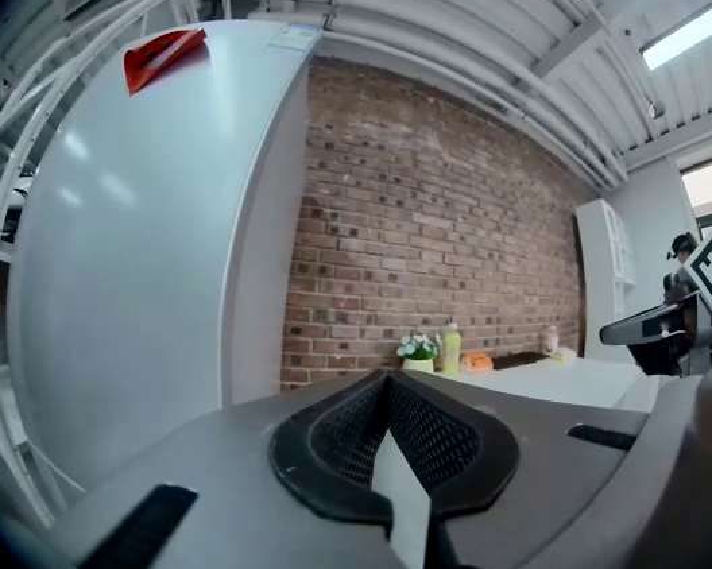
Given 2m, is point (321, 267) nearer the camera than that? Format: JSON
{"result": true}

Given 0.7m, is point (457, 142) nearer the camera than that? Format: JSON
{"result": false}

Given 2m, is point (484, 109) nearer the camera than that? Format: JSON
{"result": true}

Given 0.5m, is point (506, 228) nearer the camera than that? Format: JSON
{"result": false}

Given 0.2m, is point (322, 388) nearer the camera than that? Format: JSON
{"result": true}

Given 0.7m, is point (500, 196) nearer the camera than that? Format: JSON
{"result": false}

